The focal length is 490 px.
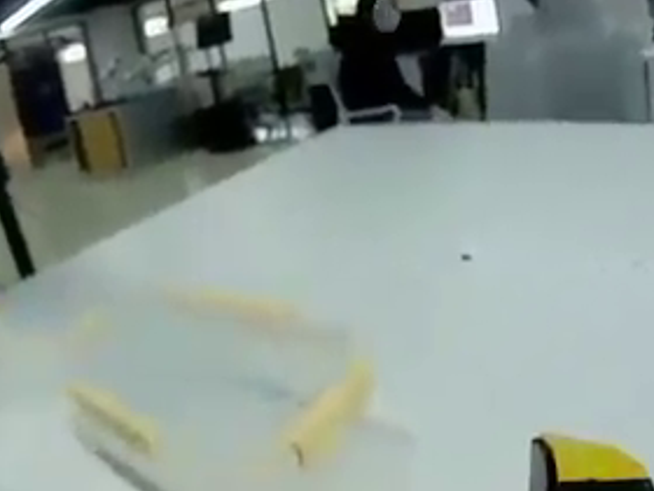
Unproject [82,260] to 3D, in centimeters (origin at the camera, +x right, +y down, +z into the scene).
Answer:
(-32.8, 2.4, 61.3)

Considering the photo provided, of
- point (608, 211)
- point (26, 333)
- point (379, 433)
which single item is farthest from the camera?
point (608, 211)

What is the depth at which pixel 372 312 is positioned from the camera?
1.330 feet

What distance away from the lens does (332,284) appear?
45.9 centimetres

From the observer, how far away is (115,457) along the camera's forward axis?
0.902 feet

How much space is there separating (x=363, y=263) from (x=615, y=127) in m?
0.658

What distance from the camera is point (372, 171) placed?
790mm

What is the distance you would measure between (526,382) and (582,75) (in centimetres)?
217.0

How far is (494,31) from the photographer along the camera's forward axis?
110.58 inches

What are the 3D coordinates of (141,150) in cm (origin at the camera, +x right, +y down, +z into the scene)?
(-179.2, -91.7, 451.2)

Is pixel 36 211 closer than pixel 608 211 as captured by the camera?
No

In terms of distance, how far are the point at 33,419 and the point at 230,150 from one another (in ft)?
14.975

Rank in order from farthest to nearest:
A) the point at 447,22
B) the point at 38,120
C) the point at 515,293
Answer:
the point at 38,120
the point at 447,22
the point at 515,293

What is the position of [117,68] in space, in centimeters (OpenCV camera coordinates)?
(-220.2, -189.4, 472.2)

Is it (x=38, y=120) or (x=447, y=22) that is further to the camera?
(x=38, y=120)

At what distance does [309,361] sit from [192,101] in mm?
4944

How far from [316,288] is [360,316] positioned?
2.67 inches

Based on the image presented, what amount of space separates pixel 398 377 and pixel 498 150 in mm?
571

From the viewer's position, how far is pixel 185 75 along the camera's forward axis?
4.713 m

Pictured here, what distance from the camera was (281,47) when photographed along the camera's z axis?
16.334 ft

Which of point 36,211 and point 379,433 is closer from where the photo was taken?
point 379,433

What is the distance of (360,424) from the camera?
0.288 metres

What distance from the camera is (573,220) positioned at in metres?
0.495
